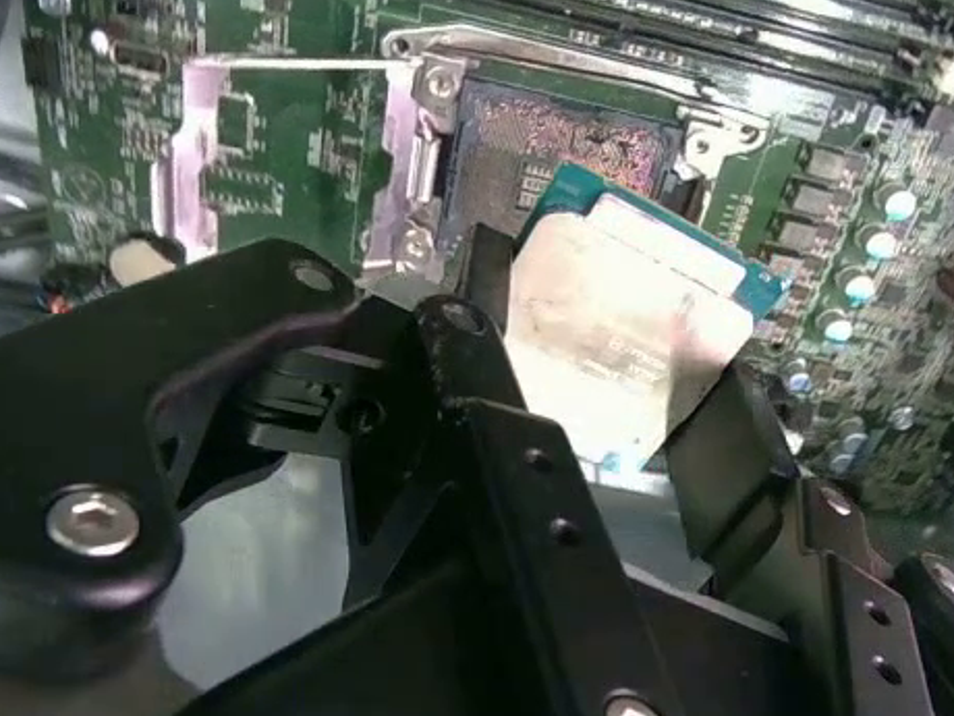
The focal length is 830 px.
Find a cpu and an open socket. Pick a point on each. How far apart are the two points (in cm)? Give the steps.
Cpu: pixel (621, 335), depth ≈ 15.1 cm
Open socket: pixel (565, 144), depth ≈ 22.1 cm
Difference across the image ≈ 5.5 cm
Depth difference = 22.1 - 15.1 = 7.0 cm
Straight-line distance = √(difference across the image² + depth difference²) = √(5.5² + 7.0²) = 8.9 cm
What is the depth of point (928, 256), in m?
0.24
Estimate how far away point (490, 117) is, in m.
0.22
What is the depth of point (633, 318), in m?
0.15
